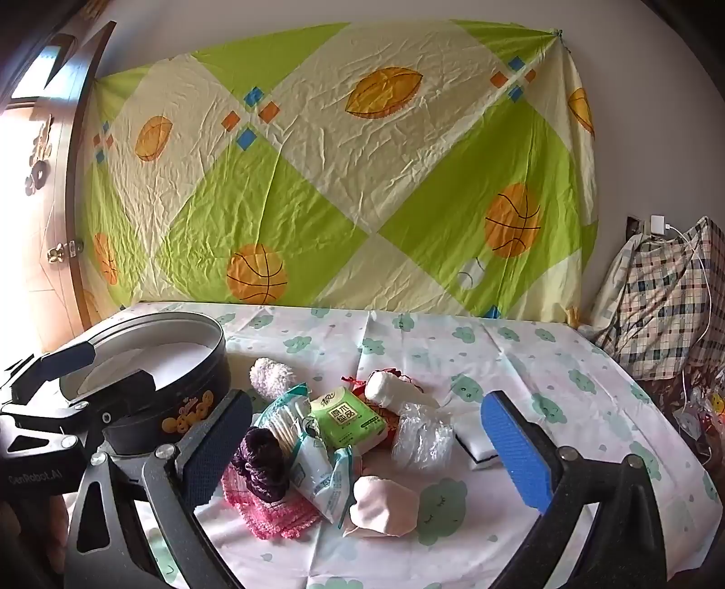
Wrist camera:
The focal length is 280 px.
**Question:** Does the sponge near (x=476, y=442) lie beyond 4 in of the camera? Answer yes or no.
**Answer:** Yes

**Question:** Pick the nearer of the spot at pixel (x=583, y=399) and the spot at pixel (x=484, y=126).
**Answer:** spot at pixel (x=583, y=399)

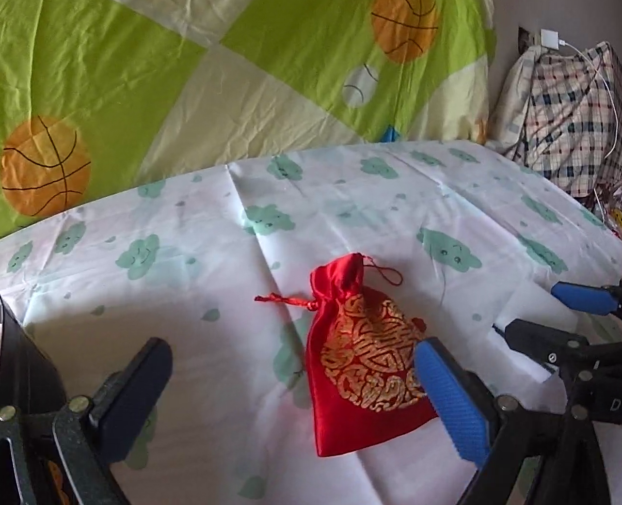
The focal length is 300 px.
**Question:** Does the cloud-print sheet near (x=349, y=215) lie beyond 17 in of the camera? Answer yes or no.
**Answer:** No

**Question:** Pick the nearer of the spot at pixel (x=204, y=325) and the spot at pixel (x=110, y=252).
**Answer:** spot at pixel (x=204, y=325)

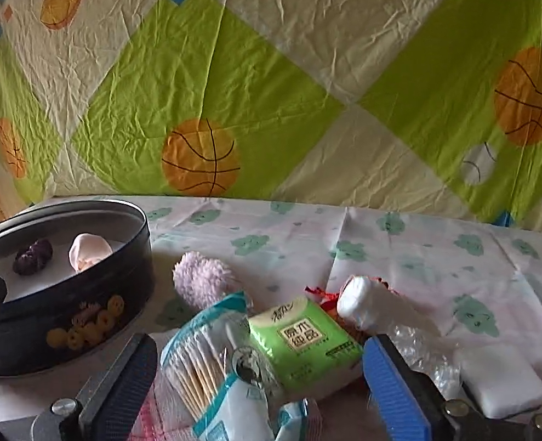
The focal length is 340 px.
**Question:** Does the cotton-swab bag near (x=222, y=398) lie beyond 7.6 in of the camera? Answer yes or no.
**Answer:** No

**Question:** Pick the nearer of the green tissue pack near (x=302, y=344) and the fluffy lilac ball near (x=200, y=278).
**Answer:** green tissue pack

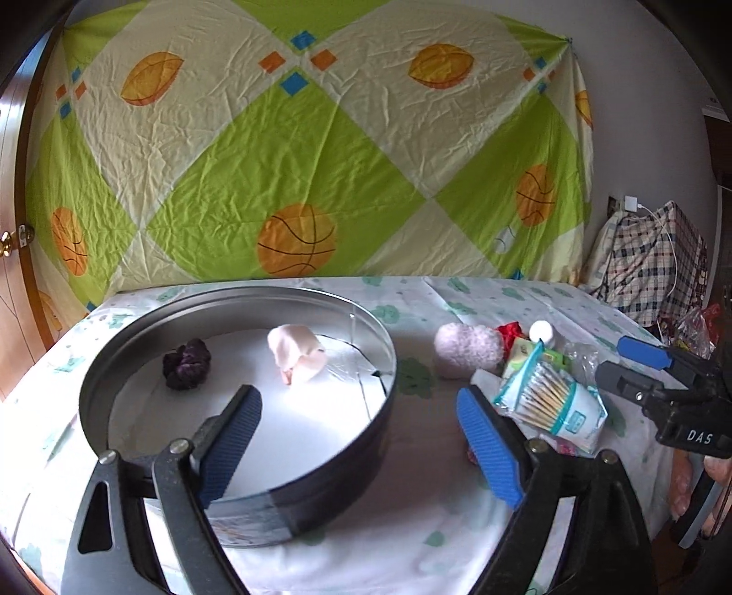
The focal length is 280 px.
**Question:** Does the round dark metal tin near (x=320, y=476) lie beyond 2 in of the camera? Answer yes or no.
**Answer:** Yes

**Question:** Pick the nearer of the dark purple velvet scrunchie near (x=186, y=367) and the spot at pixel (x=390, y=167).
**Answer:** dark purple velvet scrunchie near (x=186, y=367)

